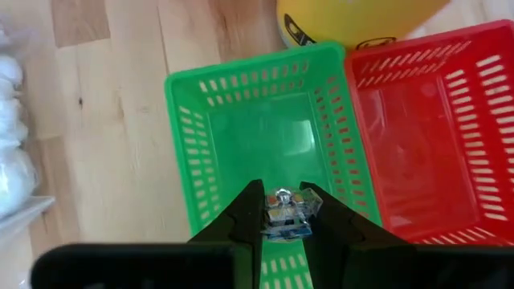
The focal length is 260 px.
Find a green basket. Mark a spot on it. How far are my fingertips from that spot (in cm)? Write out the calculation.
Where the fingertips would meet: at (282, 189), depth ≈ 10.9 cm
Green basket: at (263, 120), depth ≈ 21.3 cm
Ahead = object depth - fingertip depth = 21.3 - 10.9 = 10.4 cm
Right of the fingertips ≈ -0.6 cm
Down from the fingertips ≈ -3.8 cm
Distance = √(ahead² + right² + down²) = √(10.4² + (-0.6)² + (-3.8)²) = 11.1 cm
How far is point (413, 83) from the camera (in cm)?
21.5
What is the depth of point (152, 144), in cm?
21.2
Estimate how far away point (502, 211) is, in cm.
19.2
